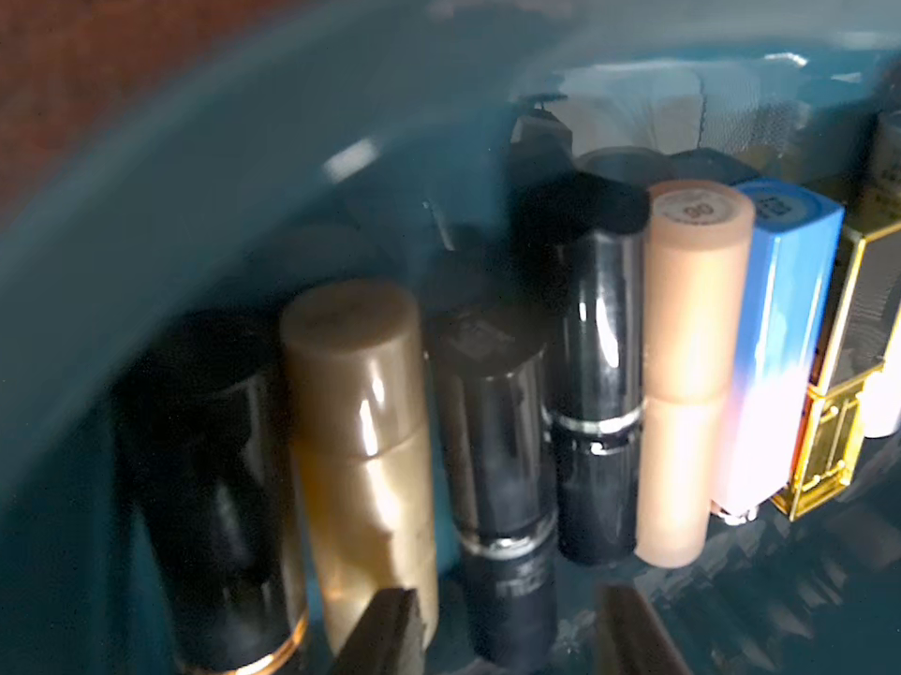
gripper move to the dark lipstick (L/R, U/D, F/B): 0.001 m to the left, 0.006 m up and 0.020 m forward
